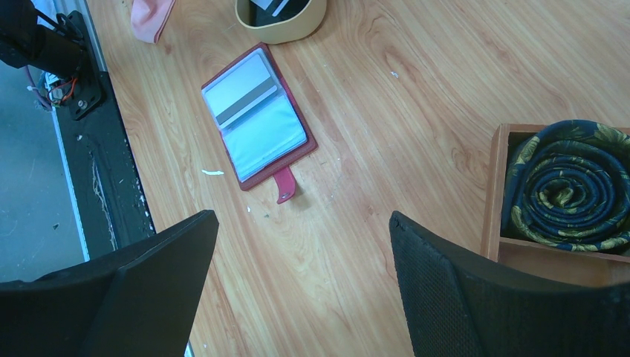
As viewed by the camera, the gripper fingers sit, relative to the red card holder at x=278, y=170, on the right.
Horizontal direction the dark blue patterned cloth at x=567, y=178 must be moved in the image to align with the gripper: left.
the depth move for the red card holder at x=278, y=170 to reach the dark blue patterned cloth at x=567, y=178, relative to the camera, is closer
